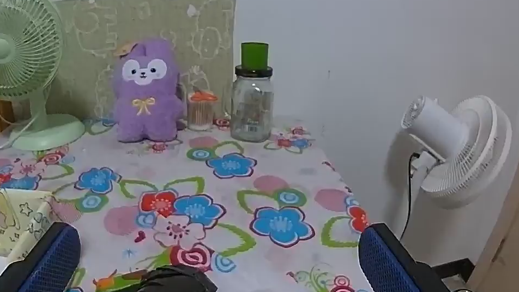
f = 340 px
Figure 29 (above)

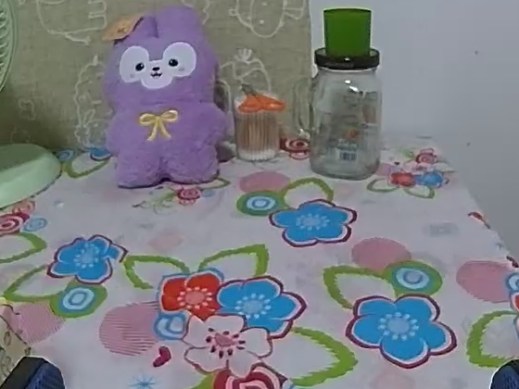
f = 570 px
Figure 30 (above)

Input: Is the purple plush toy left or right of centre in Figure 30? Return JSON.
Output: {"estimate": "left"}
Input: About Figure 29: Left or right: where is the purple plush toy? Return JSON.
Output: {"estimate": "left"}
